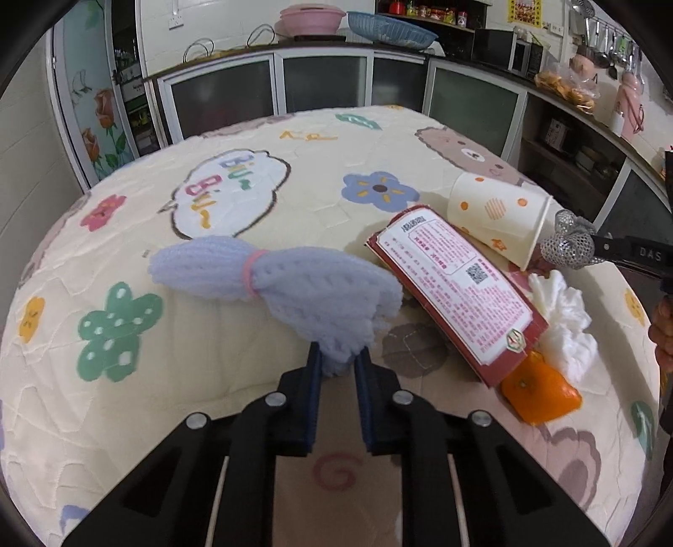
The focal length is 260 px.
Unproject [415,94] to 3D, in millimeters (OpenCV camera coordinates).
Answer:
(476, -1157, 1194)

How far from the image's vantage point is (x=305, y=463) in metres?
0.106

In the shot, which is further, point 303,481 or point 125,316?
point 125,316

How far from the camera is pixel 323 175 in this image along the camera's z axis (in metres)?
0.270

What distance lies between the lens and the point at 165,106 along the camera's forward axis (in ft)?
2.248

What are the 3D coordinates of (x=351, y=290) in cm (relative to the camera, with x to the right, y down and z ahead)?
(0.6, 0.2, 10.6)

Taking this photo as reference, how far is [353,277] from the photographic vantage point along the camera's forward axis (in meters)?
0.107

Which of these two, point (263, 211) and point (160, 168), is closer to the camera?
point (263, 211)

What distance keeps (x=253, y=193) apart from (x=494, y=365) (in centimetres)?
25.6

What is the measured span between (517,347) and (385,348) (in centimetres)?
7.8

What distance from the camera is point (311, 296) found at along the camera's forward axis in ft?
0.351

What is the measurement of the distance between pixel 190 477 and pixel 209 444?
0.053 feet

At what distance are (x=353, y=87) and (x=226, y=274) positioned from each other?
4.456 feet

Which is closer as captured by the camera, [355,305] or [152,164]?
[355,305]

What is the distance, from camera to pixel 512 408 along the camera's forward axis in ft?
0.391

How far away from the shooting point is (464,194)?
18.9 cm

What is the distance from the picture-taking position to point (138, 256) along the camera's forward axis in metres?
0.191
